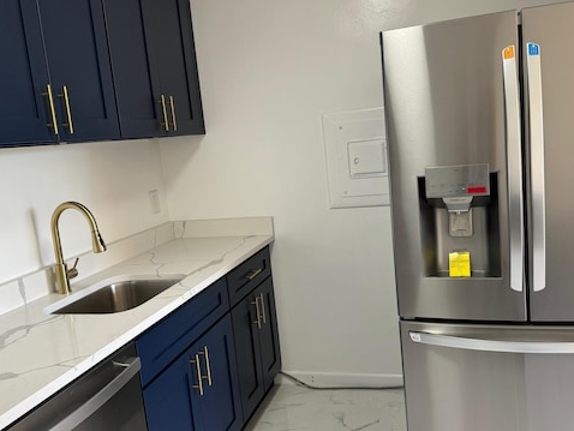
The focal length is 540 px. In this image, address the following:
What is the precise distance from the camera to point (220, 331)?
219 cm

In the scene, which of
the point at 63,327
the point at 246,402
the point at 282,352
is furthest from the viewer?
the point at 282,352

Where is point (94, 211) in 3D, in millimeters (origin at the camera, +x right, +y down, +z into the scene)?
(-851, -16, 2395)

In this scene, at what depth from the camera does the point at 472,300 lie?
6.01ft

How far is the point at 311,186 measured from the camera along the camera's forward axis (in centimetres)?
274

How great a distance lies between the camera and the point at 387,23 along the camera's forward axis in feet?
8.24

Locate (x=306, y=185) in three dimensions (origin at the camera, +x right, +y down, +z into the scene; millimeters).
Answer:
(101, -152, 2742)

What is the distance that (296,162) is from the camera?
2.74 metres

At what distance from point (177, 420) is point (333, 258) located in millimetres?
1217

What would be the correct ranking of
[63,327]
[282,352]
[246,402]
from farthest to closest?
[282,352] → [246,402] → [63,327]

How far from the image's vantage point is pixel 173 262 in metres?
2.40

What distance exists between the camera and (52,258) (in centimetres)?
213

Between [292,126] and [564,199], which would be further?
[292,126]

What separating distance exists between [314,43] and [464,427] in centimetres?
182

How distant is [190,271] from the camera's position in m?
2.18

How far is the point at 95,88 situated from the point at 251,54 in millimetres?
997

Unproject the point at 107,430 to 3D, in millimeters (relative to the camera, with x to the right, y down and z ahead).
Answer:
(-486, 582, 1463)

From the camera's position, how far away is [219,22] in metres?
2.73

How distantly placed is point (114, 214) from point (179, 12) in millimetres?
1024

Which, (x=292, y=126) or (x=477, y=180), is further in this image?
(x=292, y=126)

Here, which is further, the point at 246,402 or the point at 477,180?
the point at 246,402

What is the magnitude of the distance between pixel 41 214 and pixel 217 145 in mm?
1014

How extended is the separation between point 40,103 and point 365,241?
63.9 inches
